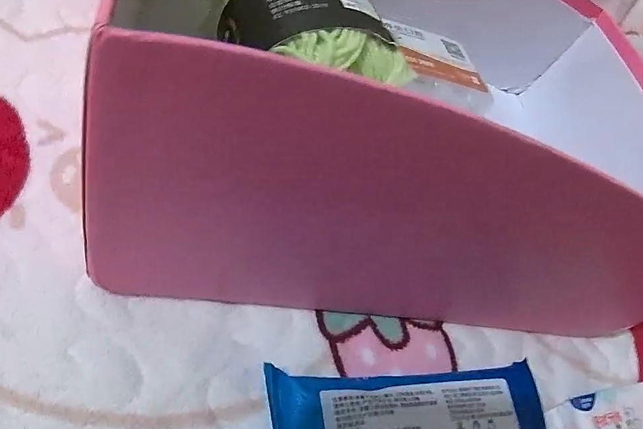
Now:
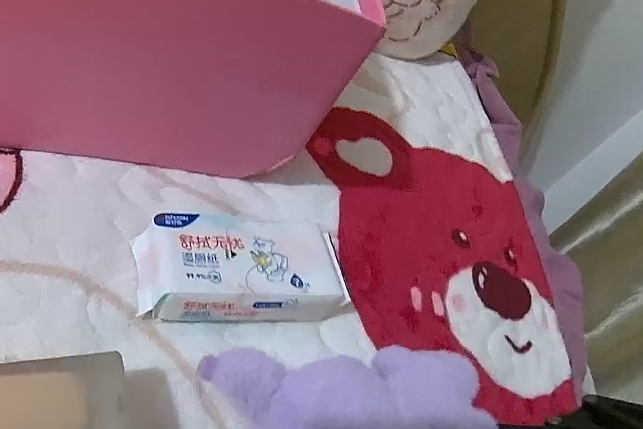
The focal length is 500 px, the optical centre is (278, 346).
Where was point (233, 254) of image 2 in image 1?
[619, 426]
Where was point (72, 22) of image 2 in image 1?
[593, 253]
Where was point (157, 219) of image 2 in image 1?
[574, 402]
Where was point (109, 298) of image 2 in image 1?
out of view
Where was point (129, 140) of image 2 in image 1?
[539, 321]
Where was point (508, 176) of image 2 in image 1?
out of view
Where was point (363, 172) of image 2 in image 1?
hidden
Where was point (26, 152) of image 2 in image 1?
[446, 328]
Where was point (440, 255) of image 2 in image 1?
out of view
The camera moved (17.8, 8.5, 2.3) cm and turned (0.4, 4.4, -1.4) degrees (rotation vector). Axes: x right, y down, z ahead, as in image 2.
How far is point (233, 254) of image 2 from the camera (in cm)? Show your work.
Same point in image 1: (619, 426)
Lens distortion: too large to triangulate
Depth: about 20.1 cm
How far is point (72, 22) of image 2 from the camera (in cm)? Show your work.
Same point in image 1: (593, 253)
Lens distortion: too large to triangulate
Depth: about 13.9 cm
